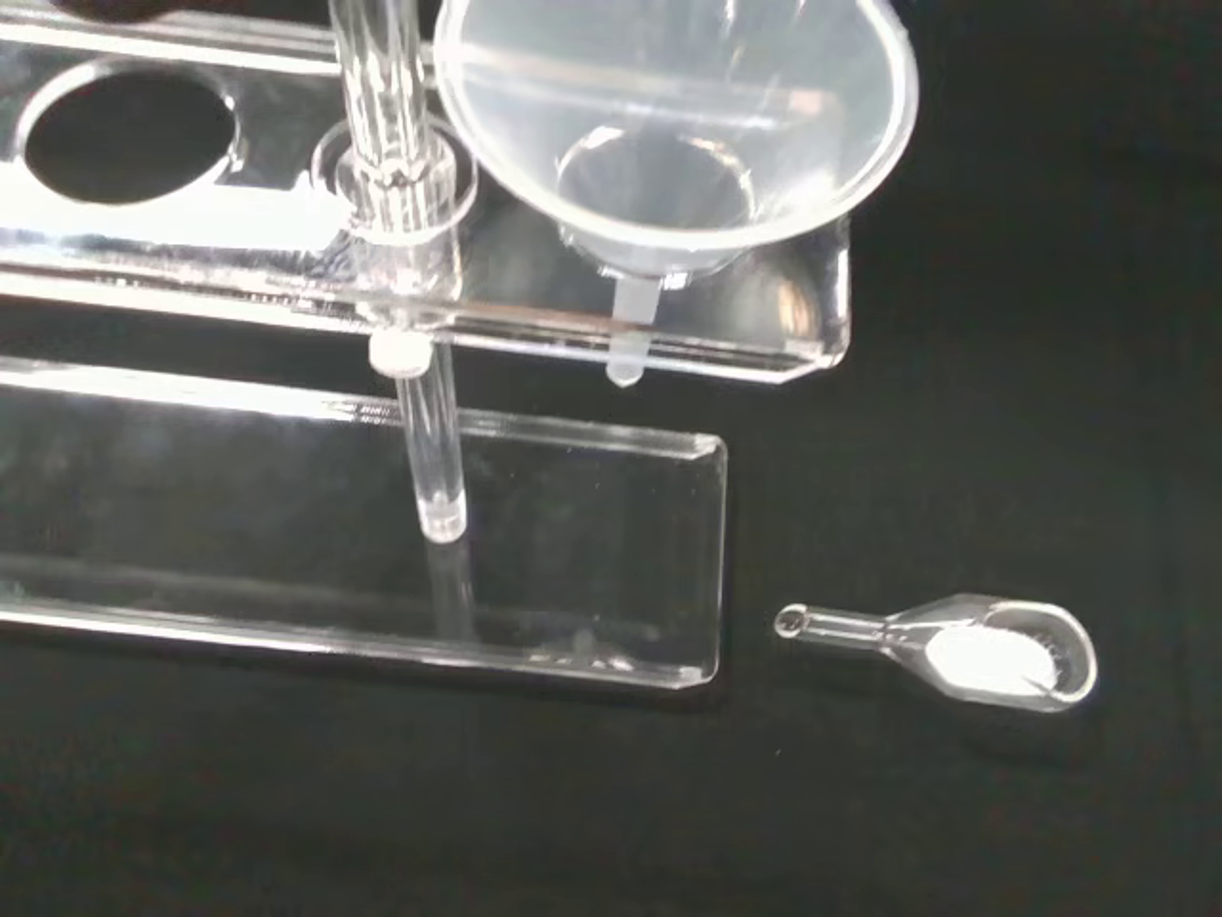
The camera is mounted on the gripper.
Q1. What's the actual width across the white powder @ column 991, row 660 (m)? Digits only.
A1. 0.022

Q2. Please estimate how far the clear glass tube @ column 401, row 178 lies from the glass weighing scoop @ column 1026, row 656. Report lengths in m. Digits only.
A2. 0.271

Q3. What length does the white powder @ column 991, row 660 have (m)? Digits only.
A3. 0.043

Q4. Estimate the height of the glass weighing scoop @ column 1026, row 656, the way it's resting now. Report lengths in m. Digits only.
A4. 0.017

